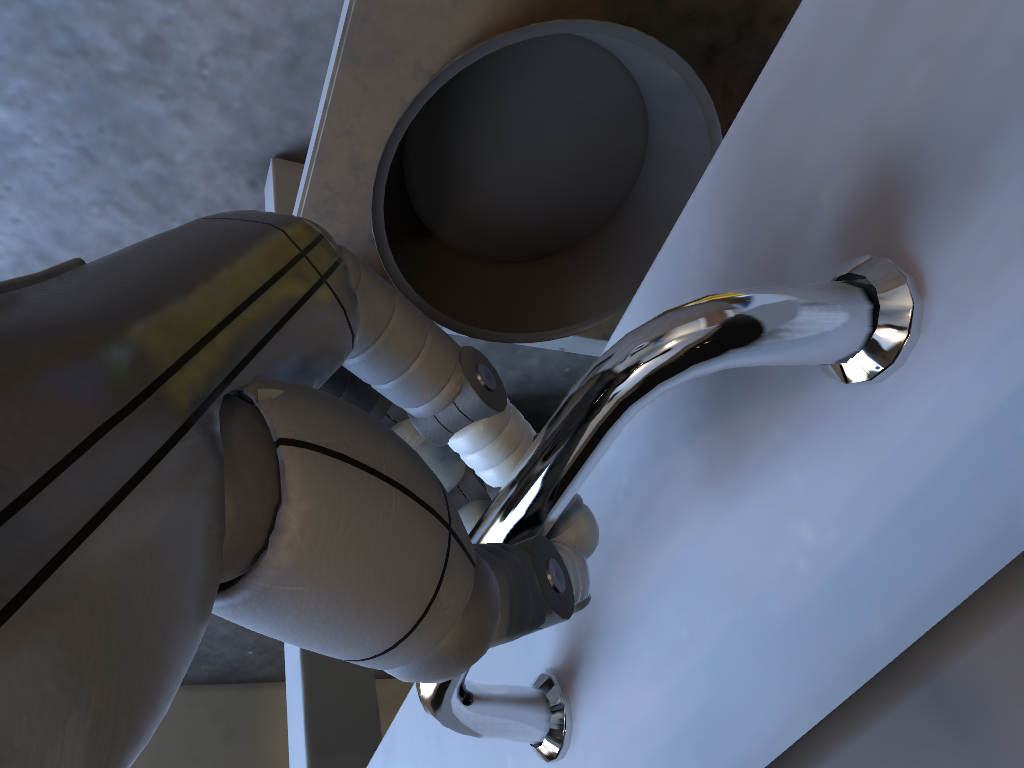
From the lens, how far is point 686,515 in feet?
0.545

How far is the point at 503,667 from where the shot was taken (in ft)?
0.765

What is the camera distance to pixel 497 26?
0.619m

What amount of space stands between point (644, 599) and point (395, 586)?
0.102 metres

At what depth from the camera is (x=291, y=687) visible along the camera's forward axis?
19.41 inches

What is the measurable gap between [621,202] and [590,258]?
0.058 metres

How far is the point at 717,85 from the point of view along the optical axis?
2.286 feet

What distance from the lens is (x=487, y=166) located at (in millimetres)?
695

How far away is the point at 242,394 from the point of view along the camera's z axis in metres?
0.083

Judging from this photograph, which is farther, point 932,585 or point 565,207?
point 565,207

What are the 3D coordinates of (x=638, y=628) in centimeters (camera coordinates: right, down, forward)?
(2.7, 5.3, 17.7)

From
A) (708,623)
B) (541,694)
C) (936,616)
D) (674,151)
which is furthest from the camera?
(674,151)

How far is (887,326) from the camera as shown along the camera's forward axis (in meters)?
0.122

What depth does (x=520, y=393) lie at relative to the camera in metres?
1.255

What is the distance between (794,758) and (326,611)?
45 millimetres

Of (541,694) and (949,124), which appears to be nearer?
(949,124)

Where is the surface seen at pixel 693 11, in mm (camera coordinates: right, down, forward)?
(143, -293, 647)

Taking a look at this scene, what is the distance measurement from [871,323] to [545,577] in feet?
0.206

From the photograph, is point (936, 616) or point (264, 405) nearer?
point (264, 405)

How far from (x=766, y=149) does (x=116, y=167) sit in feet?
2.874

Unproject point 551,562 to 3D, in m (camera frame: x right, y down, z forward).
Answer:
(0.006, 0.029, 0.132)

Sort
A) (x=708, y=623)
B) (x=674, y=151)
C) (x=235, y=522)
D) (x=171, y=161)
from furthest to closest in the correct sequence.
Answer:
(x=171, y=161), (x=674, y=151), (x=708, y=623), (x=235, y=522)
